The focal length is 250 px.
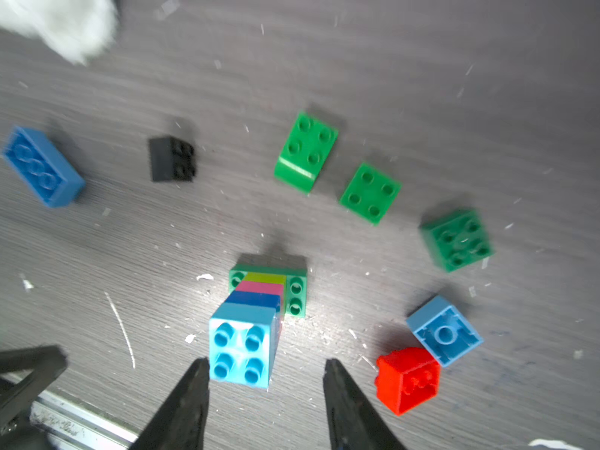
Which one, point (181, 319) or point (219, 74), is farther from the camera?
point (181, 319)

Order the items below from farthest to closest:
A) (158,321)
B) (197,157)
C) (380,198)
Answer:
(158,321)
(197,157)
(380,198)

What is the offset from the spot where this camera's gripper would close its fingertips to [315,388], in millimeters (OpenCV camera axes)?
(23, 86, 135)

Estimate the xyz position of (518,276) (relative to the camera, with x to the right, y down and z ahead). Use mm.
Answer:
(161, 36, 207)

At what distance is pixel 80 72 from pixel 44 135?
0.226 ft

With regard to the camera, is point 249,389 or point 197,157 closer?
point 197,157

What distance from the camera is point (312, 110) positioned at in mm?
203

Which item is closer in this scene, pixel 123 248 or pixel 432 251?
pixel 432 251

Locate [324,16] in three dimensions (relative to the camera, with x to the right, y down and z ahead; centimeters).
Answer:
(1.8, -14.7, 19.5)

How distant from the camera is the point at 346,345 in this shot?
0.731ft

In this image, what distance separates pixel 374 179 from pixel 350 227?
0.04m

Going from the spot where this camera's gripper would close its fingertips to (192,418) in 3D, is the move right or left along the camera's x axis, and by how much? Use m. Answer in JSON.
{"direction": "left", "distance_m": 0.021}

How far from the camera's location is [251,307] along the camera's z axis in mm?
141

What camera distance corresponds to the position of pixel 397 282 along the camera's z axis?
214 millimetres

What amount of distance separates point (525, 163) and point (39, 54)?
0.42m

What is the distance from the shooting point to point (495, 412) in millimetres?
220

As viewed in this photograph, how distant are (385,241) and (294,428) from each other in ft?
0.60

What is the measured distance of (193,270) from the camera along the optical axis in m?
0.23

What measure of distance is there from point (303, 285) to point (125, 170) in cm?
19.1

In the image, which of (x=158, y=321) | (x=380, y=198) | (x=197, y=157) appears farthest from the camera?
(x=158, y=321)

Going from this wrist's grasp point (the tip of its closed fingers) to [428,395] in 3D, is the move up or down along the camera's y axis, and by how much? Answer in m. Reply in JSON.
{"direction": "down", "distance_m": 0.071}

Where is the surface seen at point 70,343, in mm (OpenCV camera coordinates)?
(-249, 120, 246)

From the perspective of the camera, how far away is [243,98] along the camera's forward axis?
20.5 centimetres

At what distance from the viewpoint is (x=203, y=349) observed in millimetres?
234

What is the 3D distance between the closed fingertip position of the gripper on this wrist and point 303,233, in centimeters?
12.9

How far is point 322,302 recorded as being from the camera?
0.22 meters

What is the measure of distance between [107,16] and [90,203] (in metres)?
0.15
